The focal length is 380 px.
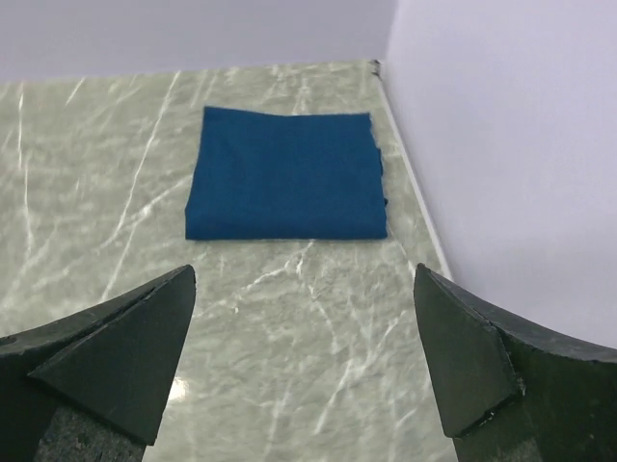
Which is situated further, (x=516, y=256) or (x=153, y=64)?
(x=153, y=64)

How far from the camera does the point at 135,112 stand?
1.891 feet

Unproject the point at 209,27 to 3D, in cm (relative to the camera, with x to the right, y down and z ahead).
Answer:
(-16.3, -30.9, 57.5)

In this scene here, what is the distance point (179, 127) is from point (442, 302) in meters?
0.54

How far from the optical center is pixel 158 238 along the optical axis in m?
0.48

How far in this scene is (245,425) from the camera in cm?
38.3

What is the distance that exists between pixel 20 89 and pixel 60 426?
70.6 centimetres

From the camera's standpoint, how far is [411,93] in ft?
1.86

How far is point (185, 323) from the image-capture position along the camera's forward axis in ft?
0.46

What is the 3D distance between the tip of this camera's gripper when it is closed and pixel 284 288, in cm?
31.3

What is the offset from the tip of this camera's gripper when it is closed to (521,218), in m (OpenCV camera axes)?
(0.199, -0.028, 0.207)

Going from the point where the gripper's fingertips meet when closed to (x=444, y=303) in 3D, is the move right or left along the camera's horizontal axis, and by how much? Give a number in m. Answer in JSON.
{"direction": "right", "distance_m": 0.044}

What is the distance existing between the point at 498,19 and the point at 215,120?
37.9 cm

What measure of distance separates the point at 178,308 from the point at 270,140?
440mm

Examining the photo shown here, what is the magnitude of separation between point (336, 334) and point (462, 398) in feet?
1.13

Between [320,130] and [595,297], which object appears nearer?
[595,297]

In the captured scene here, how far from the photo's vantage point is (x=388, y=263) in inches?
18.90

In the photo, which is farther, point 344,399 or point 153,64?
point 153,64

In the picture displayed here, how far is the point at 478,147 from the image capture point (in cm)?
40.7

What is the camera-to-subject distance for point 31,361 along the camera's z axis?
0.07 meters

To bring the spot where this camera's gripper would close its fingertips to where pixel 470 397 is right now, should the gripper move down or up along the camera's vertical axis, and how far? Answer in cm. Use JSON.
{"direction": "down", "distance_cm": 2.4}

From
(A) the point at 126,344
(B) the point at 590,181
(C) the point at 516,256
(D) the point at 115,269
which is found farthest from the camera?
(D) the point at 115,269

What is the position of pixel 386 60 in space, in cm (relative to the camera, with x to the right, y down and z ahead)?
(12.3, -29.8, 66.4)

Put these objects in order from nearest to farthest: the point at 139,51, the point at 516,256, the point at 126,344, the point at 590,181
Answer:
the point at 126,344 < the point at 590,181 < the point at 516,256 < the point at 139,51

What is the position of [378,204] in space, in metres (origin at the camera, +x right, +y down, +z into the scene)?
(0.082, -0.032, 0.500)

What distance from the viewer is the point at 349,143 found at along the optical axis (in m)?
0.55

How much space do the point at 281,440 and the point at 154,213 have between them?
0.32 m
